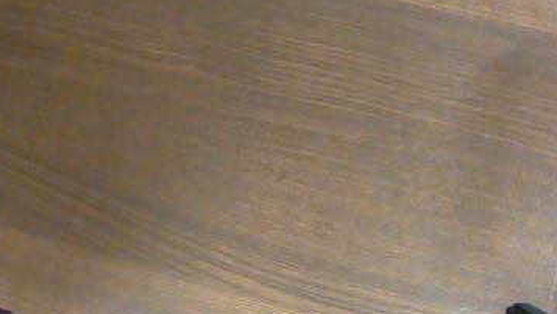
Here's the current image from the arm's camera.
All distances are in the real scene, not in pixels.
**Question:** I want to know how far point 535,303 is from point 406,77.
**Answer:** Roughly 0.21m.

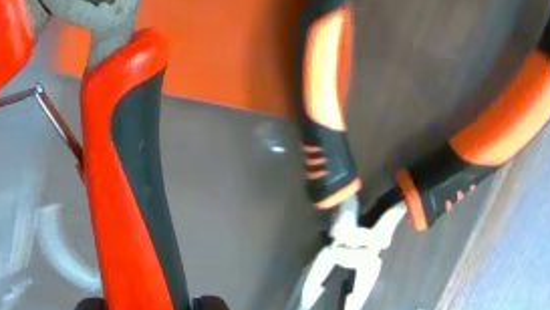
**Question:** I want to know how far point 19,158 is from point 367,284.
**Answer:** Roughly 0.13m.

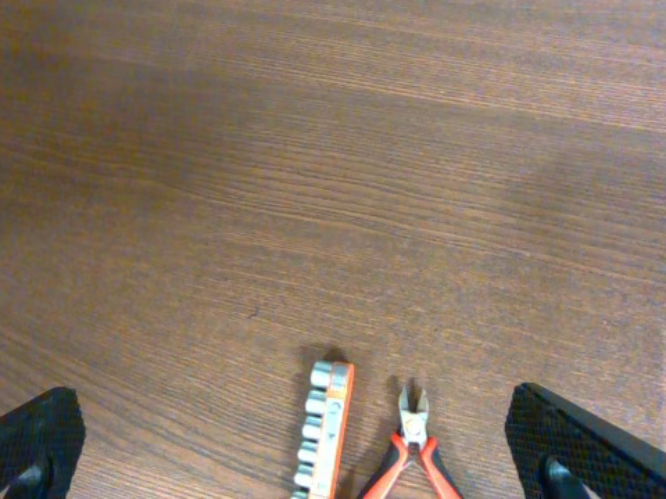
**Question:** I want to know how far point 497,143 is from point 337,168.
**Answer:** Roughly 0.11m.

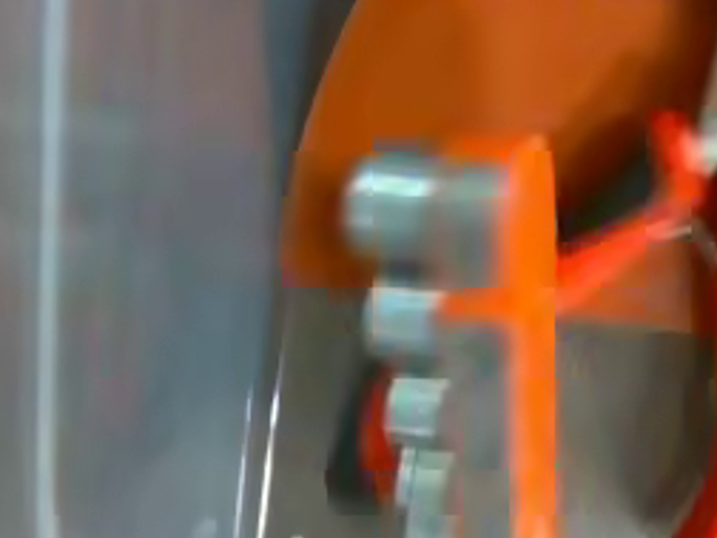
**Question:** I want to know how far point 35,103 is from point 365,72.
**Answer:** Roughly 0.05m.

